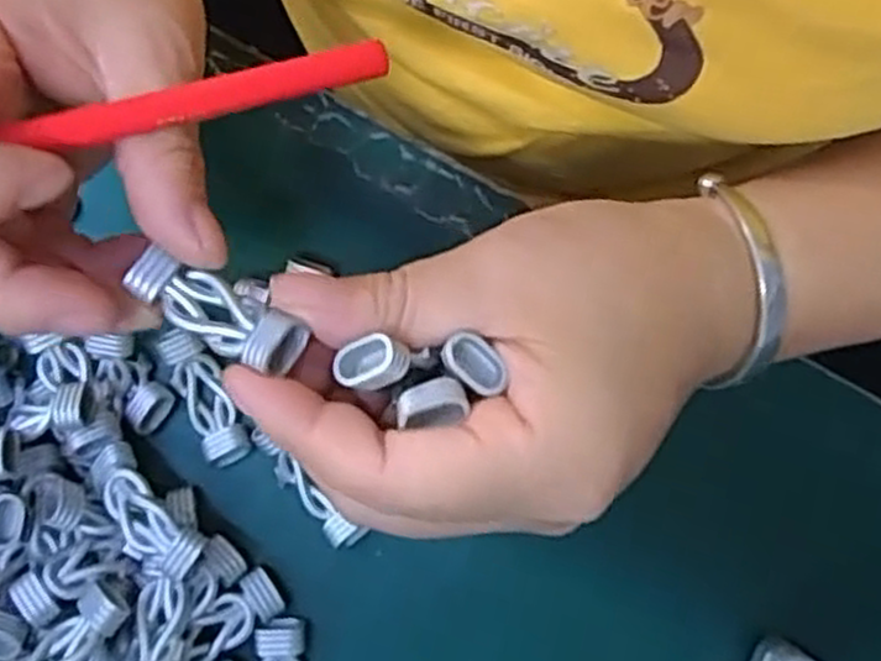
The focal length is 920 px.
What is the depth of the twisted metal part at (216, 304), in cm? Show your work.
Opposite edges: (140, 255), (299, 361)
Actual span ≈ 4.4 cm
Span in the image = √((299 − 140)² + (361 − 255)²) = 191 px
Depth = focal length × actual span ÷ span in the image = 920 × 4.4 ÷ 191 = 21.2 cm
